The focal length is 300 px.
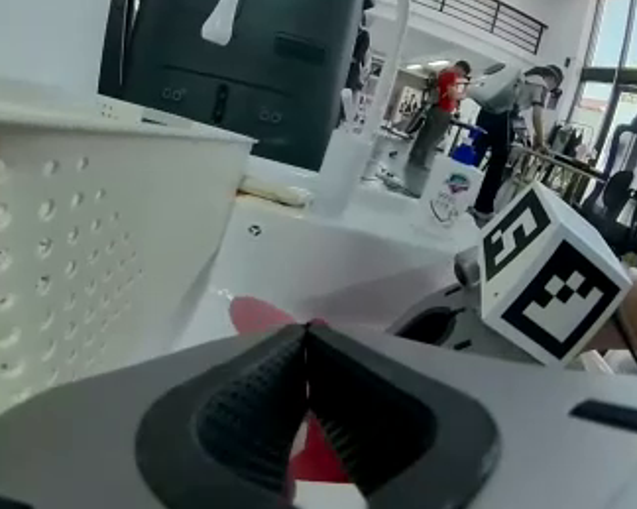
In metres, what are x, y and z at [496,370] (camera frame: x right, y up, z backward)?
(0.047, -0.033, -0.075)

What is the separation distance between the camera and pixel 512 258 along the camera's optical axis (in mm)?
155

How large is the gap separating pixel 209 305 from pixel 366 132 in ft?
1.008

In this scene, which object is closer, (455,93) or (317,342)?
(317,342)

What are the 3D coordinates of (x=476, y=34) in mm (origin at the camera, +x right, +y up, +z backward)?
(3129, 3950, -4247)

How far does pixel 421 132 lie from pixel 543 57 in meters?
3.954

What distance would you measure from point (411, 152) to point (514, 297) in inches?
148.50

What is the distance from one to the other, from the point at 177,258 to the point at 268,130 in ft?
1.681

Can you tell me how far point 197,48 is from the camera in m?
0.499

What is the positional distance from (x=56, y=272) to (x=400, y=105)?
5.982 m

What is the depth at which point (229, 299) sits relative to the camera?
407mm

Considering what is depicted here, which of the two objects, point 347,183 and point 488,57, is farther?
point 488,57

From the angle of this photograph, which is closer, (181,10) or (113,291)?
(113,291)

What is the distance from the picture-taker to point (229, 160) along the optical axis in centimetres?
22.1

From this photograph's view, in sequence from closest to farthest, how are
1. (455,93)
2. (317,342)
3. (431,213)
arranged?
(317,342)
(431,213)
(455,93)

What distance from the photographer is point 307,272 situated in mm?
407

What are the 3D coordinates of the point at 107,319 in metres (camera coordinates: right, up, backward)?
(-0.086, -0.031, -0.109)

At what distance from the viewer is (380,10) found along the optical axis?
4140 mm

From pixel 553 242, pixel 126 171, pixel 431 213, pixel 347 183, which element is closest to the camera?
pixel 126 171

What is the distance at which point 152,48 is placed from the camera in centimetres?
49.1

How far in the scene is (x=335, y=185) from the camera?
37.1 cm

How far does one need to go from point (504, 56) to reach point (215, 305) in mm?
6705

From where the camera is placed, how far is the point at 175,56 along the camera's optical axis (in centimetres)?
50.4
